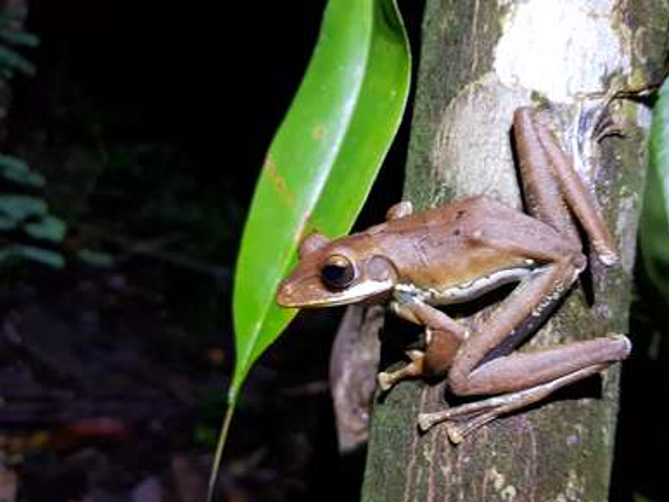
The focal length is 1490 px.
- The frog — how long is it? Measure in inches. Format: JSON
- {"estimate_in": 2.7}
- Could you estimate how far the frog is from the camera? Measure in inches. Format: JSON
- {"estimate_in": 12.0}
